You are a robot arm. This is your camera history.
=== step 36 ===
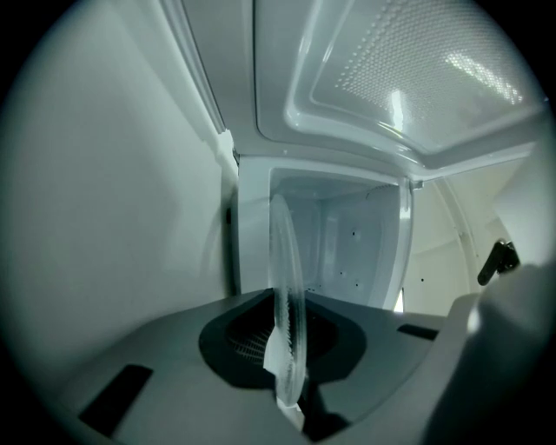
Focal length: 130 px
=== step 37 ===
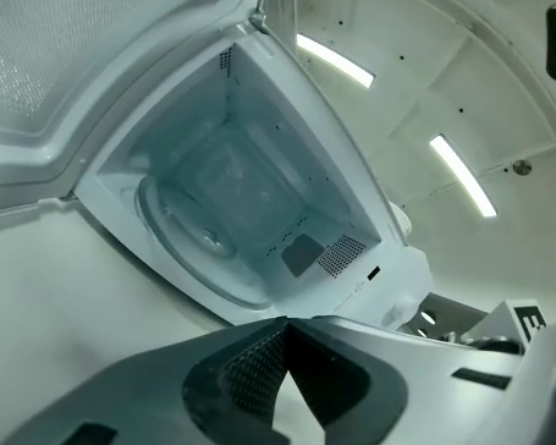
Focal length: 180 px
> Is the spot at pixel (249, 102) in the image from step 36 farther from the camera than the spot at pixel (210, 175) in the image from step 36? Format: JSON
{"value": false}
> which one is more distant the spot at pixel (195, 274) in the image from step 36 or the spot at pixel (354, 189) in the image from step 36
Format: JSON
{"value": "spot at pixel (354, 189) in the image from step 36"}
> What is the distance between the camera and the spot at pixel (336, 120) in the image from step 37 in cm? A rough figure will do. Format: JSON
{"value_cm": 16}
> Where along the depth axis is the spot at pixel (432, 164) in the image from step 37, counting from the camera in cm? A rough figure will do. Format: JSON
{"value_cm": 259}
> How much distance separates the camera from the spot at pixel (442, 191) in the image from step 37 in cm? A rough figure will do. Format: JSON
{"value_cm": 260}
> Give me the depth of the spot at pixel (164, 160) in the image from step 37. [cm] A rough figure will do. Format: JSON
{"value_cm": 30}
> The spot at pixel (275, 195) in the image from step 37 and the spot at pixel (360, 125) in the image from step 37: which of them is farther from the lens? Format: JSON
{"value": "spot at pixel (360, 125) in the image from step 37"}
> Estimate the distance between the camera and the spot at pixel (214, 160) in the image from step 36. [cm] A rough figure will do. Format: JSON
{"value_cm": 11}
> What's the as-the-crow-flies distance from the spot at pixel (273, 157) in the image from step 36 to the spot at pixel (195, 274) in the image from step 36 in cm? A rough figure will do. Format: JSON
{"value_cm": 11}
